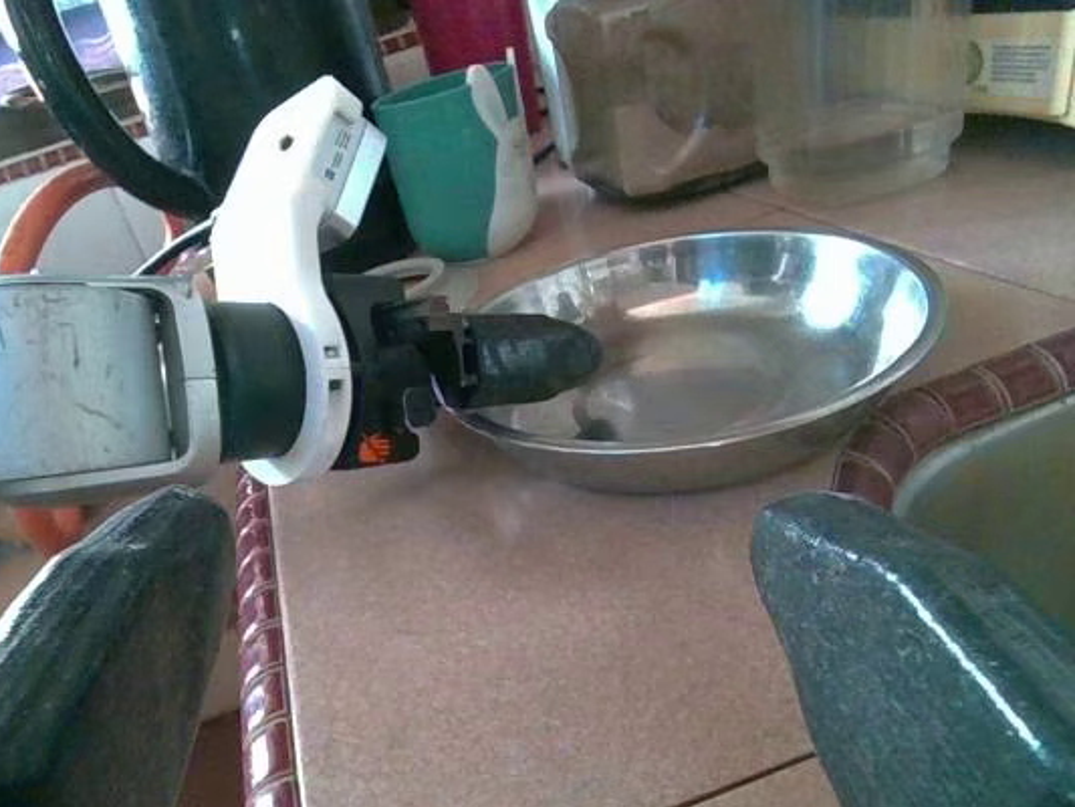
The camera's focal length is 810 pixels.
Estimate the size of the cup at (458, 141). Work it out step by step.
True size ≈ 11.1 cm
Edges: (439, 77), (492, 255)
Size in pixels = √((492 − 439)² + (255 − 77)²) = 186 px
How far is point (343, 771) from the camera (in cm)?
19.1
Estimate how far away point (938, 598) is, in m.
0.069
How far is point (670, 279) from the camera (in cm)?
33.0
